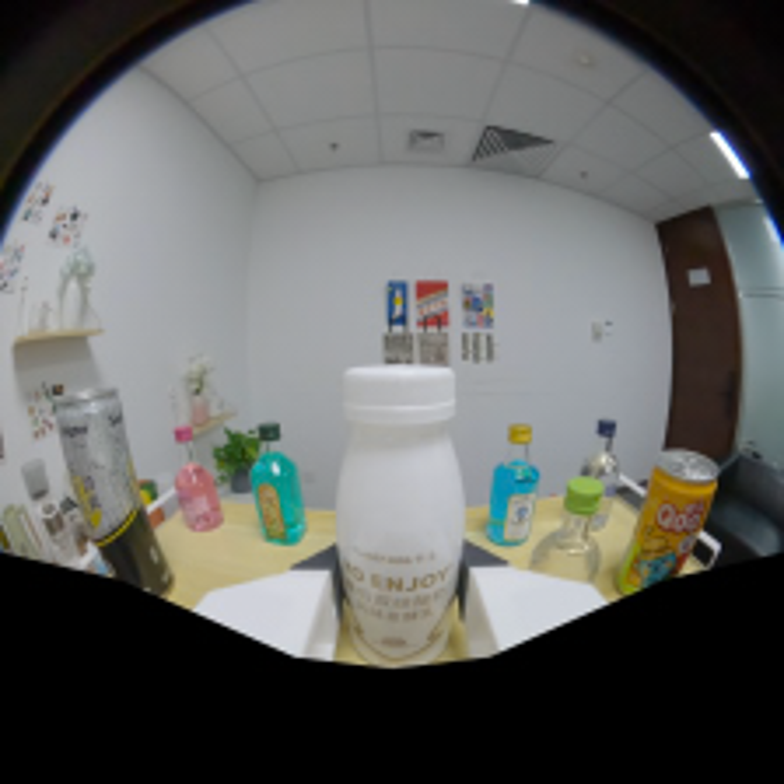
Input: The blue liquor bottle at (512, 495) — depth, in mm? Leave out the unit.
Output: 206
